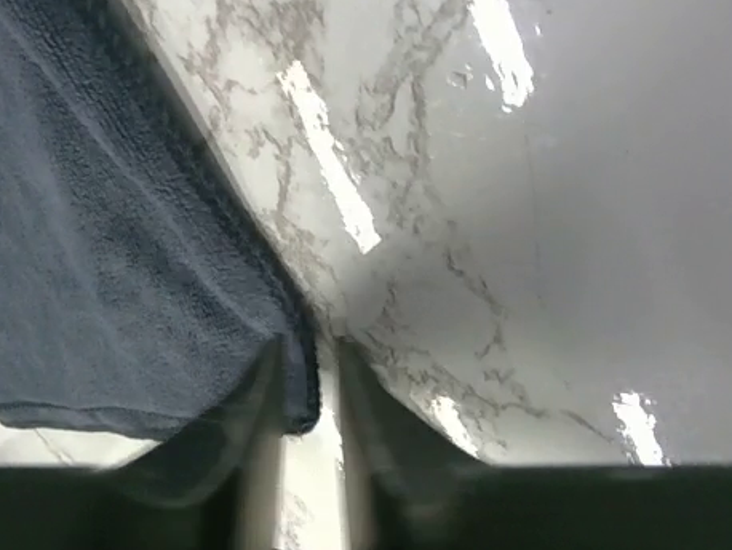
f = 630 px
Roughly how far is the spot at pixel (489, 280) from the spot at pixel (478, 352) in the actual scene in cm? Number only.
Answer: 1.8
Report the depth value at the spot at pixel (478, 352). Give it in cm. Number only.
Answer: 13.1
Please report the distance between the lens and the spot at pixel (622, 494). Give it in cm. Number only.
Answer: 3.4
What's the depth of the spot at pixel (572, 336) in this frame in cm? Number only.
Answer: 11.7
